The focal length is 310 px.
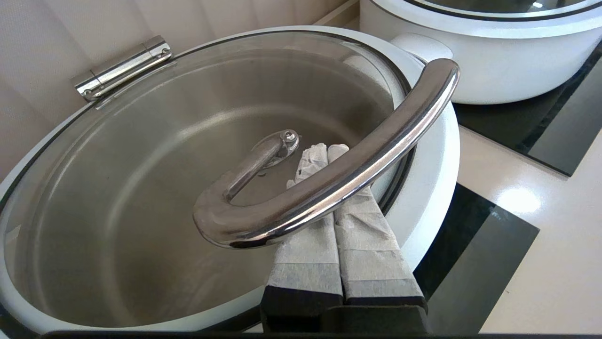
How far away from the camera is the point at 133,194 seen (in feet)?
1.05

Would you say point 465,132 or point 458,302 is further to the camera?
point 465,132

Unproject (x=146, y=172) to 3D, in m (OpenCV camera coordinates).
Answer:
(-0.170, -0.003, 0.336)

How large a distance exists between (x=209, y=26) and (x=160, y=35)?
6.9cm

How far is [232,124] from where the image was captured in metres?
0.36

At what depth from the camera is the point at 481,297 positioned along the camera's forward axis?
0.909 feet

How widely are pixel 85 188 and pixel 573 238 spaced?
1.539ft

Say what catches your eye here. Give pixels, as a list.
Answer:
- curved steel handle (338, 171)

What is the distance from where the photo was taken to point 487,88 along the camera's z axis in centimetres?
38.1

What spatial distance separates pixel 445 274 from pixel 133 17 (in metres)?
0.44

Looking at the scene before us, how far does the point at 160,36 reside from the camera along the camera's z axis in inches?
14.82

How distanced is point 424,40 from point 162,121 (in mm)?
319

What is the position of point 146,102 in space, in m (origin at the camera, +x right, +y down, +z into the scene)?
(-0.168, -0.078, 0.330)

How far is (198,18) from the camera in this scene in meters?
0.40

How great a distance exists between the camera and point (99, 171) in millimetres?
297

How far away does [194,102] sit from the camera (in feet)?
1.16
